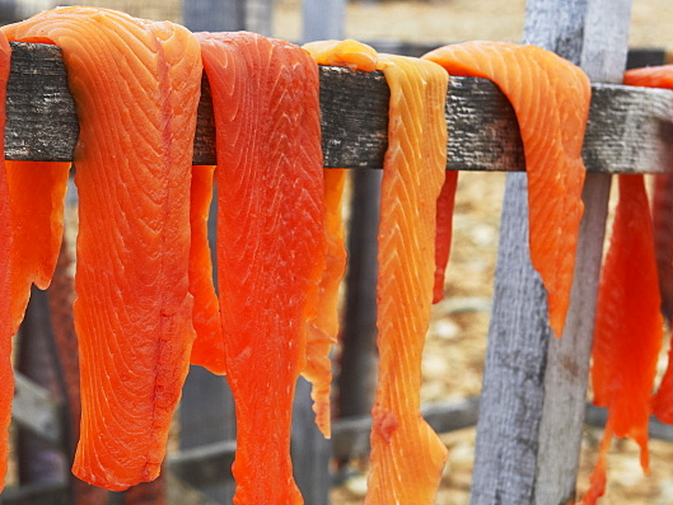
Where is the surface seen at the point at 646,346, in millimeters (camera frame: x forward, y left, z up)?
(2345, -678, -207)

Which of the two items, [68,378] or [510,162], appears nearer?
[510,162]

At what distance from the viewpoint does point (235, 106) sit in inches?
57.1

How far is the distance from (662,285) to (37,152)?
320 cm

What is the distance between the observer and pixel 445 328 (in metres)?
8.73

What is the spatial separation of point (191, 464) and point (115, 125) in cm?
259

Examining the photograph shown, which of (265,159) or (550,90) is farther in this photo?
(550,90)

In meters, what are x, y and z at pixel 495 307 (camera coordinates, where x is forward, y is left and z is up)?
(2.26, -0.34, -0.12)

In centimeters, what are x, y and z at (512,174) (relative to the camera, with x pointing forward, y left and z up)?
(218, -36, 16)

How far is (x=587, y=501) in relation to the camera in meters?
2.25

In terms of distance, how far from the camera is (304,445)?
376 centimetres

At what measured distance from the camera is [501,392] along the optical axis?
2.22m

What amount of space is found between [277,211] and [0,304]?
0.43m

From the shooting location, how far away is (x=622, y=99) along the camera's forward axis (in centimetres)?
210

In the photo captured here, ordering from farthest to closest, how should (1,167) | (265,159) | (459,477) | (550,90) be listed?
(459,477)
(550,90)
(265,159)
(1,167)

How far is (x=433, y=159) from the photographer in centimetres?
171

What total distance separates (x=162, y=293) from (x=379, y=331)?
17.4 inches

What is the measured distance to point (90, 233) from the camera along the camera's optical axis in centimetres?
138

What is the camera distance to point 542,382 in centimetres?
217

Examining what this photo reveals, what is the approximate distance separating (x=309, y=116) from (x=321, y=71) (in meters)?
0.10

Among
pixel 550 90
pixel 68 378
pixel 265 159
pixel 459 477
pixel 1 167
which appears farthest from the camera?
pixel 459 477

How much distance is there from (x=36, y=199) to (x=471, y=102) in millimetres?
763

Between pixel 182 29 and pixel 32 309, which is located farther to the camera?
pixel 32 309
